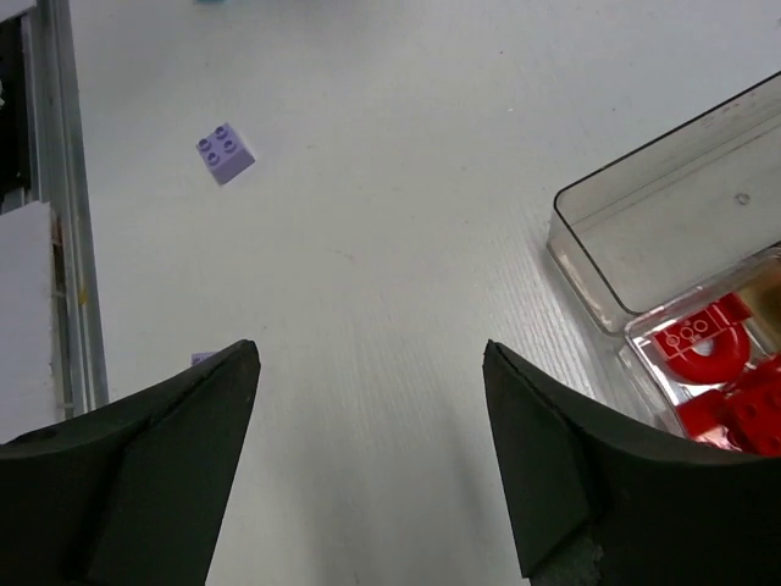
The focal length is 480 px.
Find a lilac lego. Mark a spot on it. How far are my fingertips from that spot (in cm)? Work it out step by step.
Where the fingertips would meet: pixel (370, 353), depth ≈ 14.9 cm
Lilac lego: pixel (226, 158), depth ≈ 36.6 cm
Forward = object depth - fingertip depth = 36.6 - 14.9 = 21.7 cm
Right of the fingertips ≈ -12.0 cm
Down from the fingertips ≈ -12.6 cm
Straight-line distance = √(forward² + right² + down²) = √(21.7² + (-12.0)² + (-12.6)²) = 27.8 cm
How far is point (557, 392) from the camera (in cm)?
10.3
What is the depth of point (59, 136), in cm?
44.1
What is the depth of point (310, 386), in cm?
32.1
